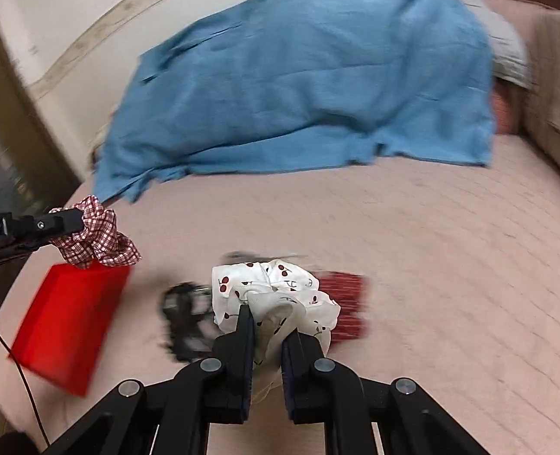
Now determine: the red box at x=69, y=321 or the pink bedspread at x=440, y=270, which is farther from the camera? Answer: The red box is more distant.
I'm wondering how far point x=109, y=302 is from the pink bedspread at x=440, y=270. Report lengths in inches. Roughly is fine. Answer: Estimated: 17 in.
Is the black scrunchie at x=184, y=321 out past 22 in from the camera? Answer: No.
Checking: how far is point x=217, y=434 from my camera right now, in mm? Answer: 186 mm, roughly.
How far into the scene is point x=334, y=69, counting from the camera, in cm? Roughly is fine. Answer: 40 cm, roughly.
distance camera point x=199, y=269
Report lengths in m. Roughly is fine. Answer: Approximately 0.35 m.
